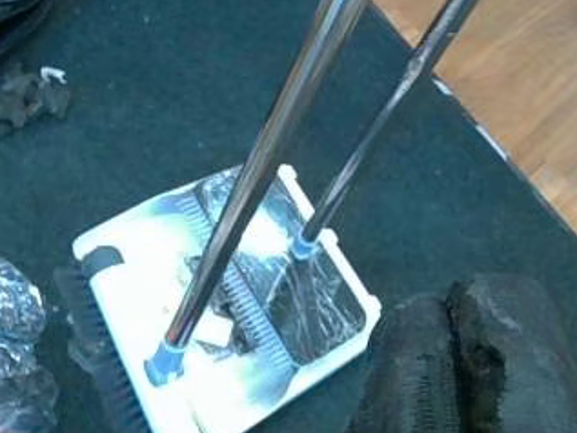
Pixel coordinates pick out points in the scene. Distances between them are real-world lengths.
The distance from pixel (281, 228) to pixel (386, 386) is 69.9 cm.
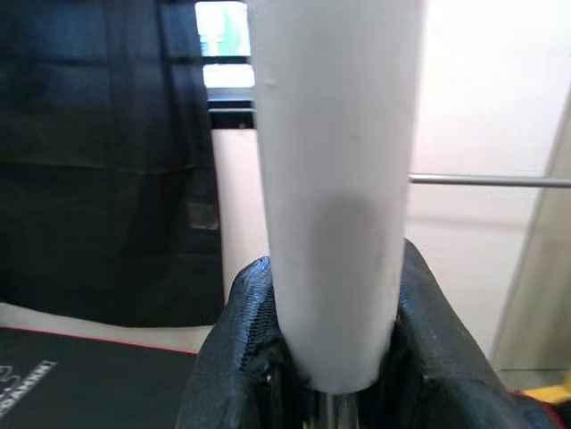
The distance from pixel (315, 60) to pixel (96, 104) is 74.0 cm.
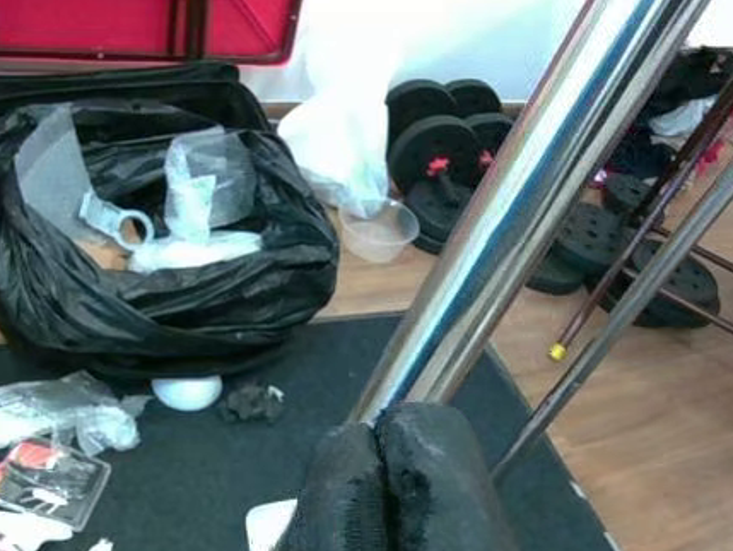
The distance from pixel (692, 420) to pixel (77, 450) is 103.3 cm.
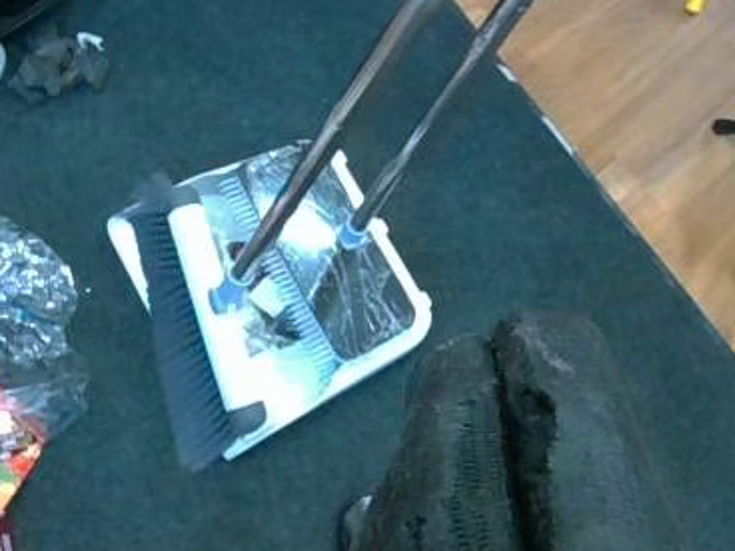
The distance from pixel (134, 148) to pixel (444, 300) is 35.1 cm.
